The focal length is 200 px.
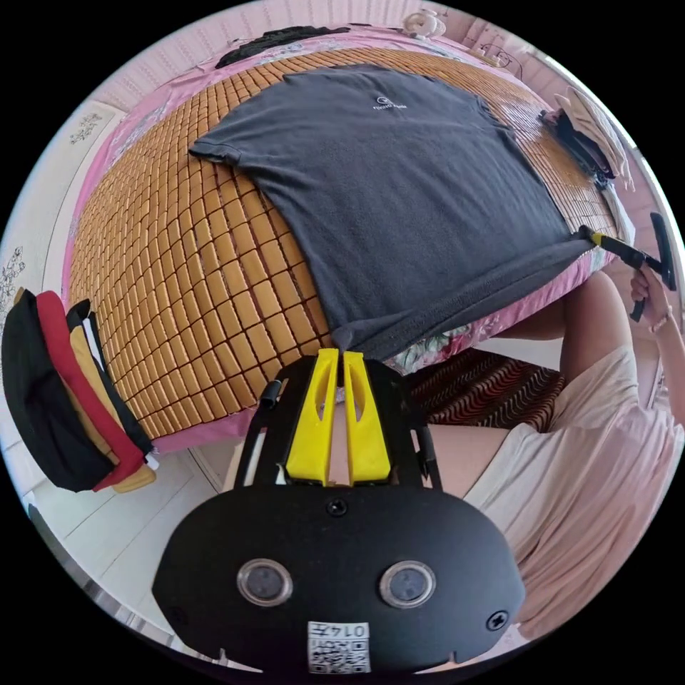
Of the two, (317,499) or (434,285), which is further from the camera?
(434,285)

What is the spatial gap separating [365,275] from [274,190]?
7.12 inches

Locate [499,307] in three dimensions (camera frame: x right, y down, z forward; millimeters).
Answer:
(230, -63, 244)

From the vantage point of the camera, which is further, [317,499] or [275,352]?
[275,352]

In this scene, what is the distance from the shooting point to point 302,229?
22.6 centimetres

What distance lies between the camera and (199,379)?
25.6 cm

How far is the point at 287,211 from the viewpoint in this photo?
0.223m

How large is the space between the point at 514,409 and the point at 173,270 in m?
0.706

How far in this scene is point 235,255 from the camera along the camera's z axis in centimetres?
23.3

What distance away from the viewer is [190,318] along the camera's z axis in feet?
0.804

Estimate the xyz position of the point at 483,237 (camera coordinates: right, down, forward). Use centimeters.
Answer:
(20.5, -16.5, 22.7)

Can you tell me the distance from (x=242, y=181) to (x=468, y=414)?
2.194 ft

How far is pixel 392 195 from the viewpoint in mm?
221

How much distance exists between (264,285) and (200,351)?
13.6cm

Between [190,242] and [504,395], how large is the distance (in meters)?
0.705

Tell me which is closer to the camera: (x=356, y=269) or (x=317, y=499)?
(x=317, y=499)

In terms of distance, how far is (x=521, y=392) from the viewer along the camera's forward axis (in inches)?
13.93

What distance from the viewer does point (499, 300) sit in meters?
0.239

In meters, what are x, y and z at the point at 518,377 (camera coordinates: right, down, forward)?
(0.447, 0.071, 0.400)

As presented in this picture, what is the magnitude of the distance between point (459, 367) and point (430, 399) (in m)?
0.167

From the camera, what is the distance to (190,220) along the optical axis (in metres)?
0.224
